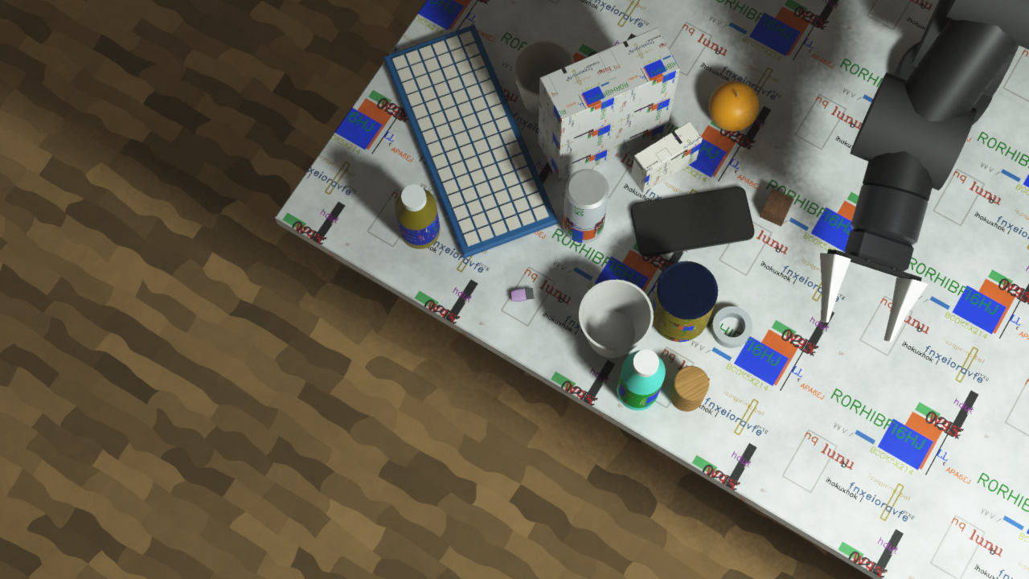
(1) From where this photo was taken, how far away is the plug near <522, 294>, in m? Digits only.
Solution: 1.97
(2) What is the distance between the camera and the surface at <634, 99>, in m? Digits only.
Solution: 1.88
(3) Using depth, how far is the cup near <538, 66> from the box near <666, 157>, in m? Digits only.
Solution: 0.22
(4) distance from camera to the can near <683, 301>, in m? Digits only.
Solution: 1.86
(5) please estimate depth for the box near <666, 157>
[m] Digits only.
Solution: 1.96
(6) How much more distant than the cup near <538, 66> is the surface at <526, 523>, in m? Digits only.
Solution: 0.74
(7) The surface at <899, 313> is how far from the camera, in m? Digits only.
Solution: 1.73
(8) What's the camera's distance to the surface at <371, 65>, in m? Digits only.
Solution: 3.04
